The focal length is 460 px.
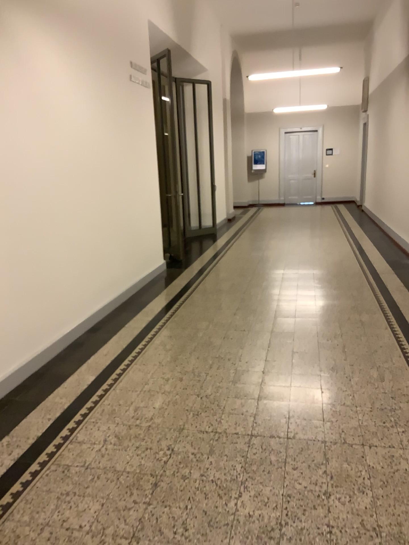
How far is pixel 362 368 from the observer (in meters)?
3.31

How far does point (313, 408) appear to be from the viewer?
9.20 ft

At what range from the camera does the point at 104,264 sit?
476cm

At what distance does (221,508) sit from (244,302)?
2992 millimetres

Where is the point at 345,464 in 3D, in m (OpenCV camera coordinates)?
(0.71, 0.99, 2.29)

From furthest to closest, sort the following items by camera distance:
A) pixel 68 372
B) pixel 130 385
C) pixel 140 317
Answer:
pixel 140 317 → pixel 68 372 → pixel 130 385

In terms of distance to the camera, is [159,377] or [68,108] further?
[68,108]

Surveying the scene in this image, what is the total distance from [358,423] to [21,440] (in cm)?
192

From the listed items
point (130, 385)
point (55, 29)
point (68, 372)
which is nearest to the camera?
point (130, 385)

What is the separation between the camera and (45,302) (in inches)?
144

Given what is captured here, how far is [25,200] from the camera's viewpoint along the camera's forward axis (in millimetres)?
3416

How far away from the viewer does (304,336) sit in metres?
3.94

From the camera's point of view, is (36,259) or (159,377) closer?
(159,377)

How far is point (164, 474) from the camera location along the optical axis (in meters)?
2.27

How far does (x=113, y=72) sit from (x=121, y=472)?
4141 mm

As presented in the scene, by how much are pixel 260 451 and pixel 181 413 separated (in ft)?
1.97

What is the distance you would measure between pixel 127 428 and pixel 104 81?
3585 mm

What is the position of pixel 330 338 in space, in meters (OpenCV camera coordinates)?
(1.07, 0.61, 3.87)

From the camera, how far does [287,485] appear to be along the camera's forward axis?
2.16 meters

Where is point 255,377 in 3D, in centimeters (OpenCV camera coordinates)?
(37, 78, 326)

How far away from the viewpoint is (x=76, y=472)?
232 centimetres

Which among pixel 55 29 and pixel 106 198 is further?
pixel 106 198

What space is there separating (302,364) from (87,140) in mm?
2850
